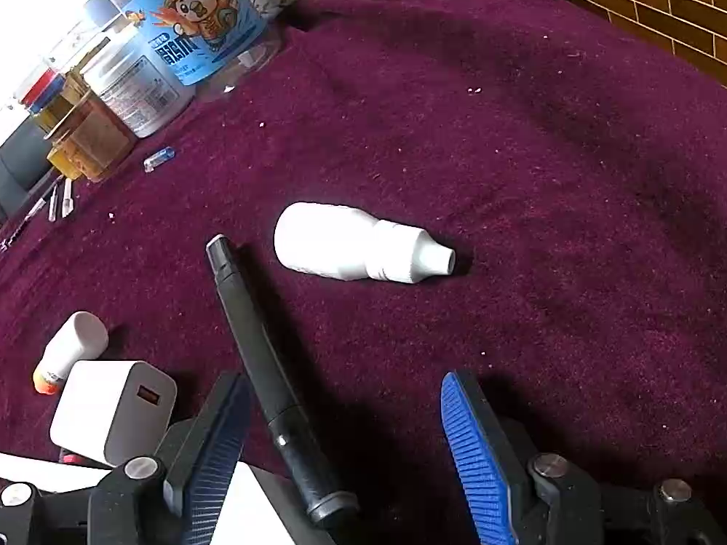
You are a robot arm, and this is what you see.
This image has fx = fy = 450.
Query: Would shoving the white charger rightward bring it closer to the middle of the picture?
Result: yes
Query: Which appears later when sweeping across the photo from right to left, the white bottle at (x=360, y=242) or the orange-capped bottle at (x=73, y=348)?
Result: the orange-capped bottle
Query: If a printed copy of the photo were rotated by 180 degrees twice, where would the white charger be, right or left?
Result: left
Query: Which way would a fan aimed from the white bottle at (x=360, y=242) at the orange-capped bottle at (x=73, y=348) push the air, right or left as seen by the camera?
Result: left
